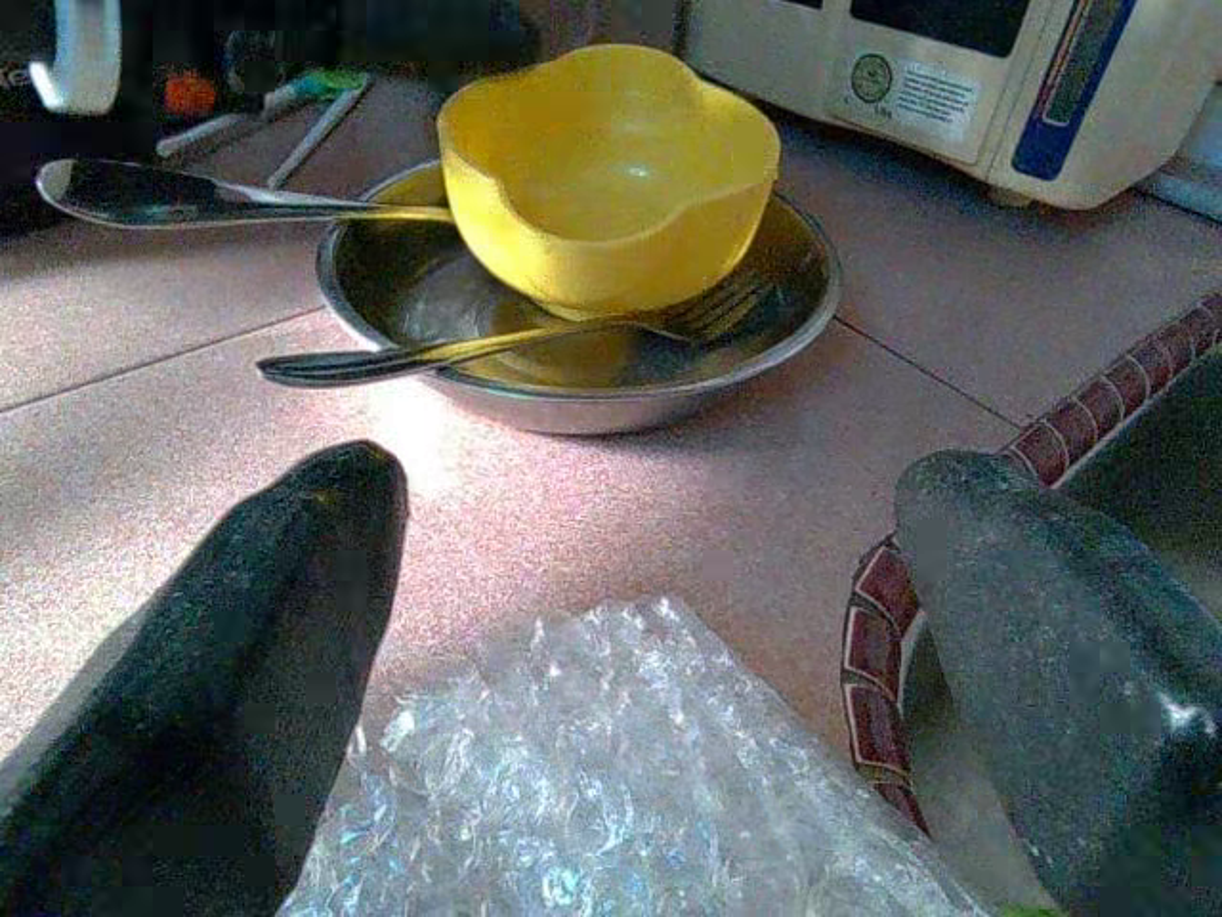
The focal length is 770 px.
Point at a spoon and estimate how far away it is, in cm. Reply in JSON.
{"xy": [125, 195], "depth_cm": 23.1}
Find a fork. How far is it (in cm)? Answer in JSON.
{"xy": [701, 319], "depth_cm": 25.8}
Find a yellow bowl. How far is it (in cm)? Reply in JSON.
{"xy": [608, 176], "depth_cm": 28.1}
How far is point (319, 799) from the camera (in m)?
0.072
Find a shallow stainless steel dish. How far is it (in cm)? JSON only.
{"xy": [405, 285], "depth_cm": 26.3}
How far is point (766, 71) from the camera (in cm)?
36.0
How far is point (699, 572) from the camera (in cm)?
19.0
